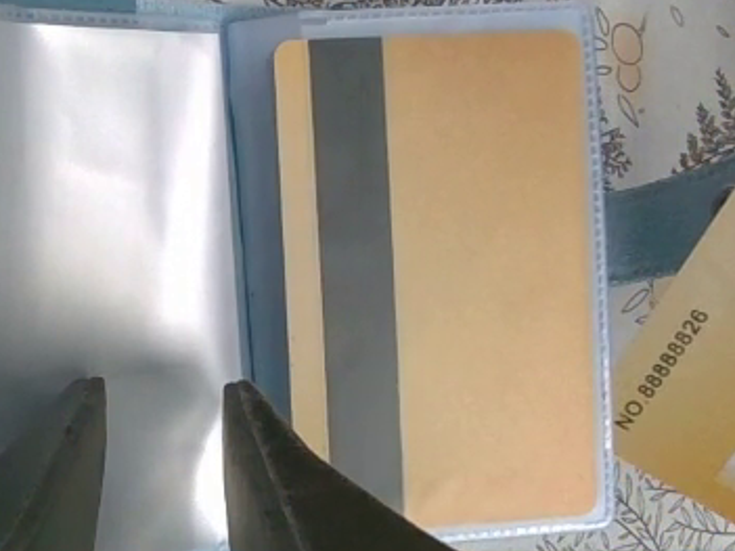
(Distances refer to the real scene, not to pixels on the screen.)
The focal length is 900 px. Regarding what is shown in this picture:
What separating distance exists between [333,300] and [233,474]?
0.050 meters

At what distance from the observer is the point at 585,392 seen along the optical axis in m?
0.171

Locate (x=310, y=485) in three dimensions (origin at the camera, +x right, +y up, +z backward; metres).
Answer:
(-0.006, -0.023, -0.098)

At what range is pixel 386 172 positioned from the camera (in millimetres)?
165

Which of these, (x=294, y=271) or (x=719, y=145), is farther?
(x=719, y=145)

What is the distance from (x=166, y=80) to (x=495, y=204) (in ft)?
0.207

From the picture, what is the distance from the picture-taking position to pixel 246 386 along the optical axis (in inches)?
5.39

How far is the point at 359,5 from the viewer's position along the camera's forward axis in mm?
182

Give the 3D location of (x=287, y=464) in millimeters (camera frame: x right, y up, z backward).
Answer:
(-9, -22, -103)

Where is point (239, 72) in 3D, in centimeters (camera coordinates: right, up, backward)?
(-2.2, 3.5, -15.5)

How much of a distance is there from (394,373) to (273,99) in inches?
2.10

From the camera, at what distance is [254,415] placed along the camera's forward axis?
12.2 centimetres

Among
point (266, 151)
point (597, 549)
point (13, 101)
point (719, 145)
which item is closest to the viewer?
point (13, 101)

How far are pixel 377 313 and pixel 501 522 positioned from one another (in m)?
0.044

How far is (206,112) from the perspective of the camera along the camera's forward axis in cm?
15.2

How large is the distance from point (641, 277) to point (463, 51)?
0.247 feet

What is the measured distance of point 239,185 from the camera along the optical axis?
0.157m

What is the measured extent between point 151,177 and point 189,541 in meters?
0.064

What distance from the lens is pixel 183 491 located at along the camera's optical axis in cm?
15.4

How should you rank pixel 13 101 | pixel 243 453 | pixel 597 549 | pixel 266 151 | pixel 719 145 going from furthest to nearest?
pixel 719 145 > pixel 597 549 > pixel 266 151 > pixel 13 101 > pixel 243 453

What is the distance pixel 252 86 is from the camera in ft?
0.509

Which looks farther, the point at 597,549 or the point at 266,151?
the point at 597,549

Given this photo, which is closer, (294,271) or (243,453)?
(243,453)
